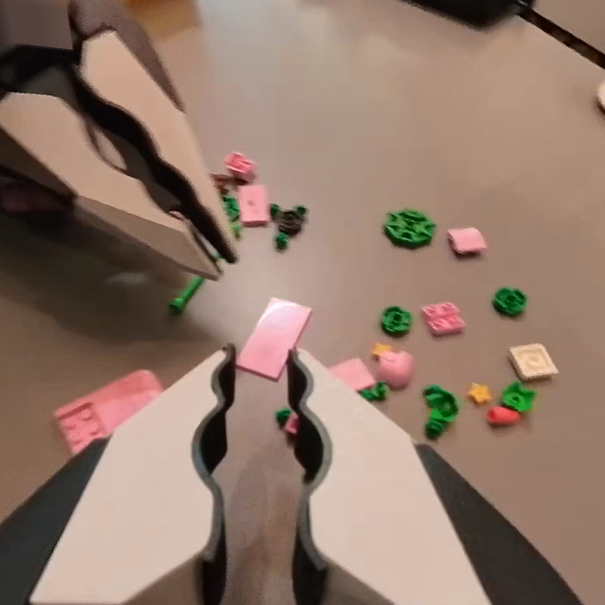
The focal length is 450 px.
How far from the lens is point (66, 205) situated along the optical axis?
0.187 metres

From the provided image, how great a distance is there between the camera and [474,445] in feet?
0.654

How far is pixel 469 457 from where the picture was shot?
19.6 cm

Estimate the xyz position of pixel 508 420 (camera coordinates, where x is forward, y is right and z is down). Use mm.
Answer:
(203, 91, 55)

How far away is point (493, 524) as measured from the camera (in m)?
0.073

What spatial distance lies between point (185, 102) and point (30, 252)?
0.170 m

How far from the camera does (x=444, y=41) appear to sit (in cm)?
43.4

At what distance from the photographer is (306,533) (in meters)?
0.069

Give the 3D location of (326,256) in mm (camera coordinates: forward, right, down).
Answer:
(270, 13, -23)

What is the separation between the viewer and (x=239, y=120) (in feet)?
1.156

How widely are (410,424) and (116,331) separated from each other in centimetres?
15.4

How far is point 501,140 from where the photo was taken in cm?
34.8

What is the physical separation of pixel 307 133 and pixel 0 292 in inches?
8.84

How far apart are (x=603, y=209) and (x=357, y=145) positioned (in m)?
0.156

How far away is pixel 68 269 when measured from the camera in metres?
0.255

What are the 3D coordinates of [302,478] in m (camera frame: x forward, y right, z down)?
(0.184, 0.000, 0.076)
